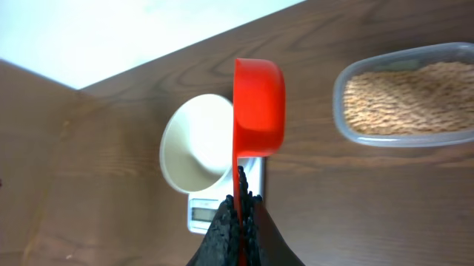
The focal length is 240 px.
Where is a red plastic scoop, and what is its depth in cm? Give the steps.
Location: (259, 82)
Edge pixels: (233, 142), (281, 143)
Size in pixels = sqrt((281 - 233)**2 + (143 - 142)**2) = 48 px
Physical size ~ 2.0 cm
Distance = focal length * physical size / size in pixels = 240 * 2.0 / 48 = 10.0 cm
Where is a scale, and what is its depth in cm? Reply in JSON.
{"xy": [204, 200], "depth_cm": 45.5}
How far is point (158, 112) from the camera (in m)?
0.65
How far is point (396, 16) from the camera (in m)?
0.38
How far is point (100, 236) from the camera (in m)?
0.62
